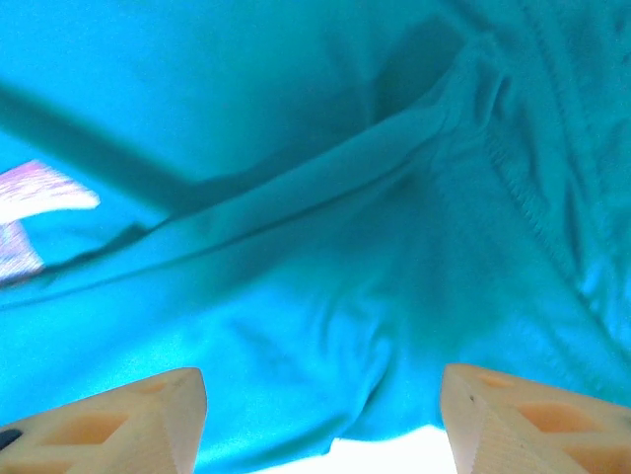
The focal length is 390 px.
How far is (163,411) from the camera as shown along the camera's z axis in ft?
0.23

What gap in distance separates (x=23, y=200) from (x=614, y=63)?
0.21 meters

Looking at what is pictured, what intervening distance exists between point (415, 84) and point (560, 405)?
102 millimetres

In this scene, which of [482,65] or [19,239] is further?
[19,239]

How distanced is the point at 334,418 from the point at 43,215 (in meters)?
0.13

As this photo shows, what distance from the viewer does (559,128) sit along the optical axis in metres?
0.13

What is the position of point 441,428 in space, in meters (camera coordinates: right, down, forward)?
(0.045, 0.070, 0.140)

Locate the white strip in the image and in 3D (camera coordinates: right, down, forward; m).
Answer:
[41, 192], at (-0.103, -0.017, 0.141)

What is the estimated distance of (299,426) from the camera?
14.1cm

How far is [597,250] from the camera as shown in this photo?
0.423 ft

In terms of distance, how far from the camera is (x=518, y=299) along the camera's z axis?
0.13m

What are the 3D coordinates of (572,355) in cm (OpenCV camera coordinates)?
(8.8, 4.1, 13.2)

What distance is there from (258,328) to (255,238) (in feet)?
0.11

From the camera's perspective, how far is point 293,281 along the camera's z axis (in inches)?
5.40

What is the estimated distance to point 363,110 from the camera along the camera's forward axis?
13.1 cm

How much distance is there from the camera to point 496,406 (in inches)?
2.71
